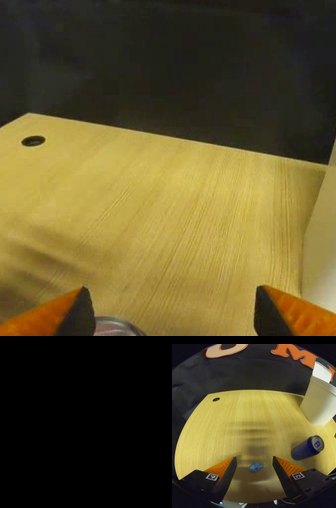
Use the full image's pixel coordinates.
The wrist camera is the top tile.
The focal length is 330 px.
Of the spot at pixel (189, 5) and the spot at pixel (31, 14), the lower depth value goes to the spot at pixel (189, 5).
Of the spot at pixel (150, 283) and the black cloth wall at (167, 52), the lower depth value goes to the spot at pixel (150, 283).
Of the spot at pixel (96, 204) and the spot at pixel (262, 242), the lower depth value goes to the spot at pixel (262, 242).
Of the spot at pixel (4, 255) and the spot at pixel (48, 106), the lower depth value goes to the spot at pixel (4, 255).
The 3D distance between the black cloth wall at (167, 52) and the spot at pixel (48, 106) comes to 0.352 m.
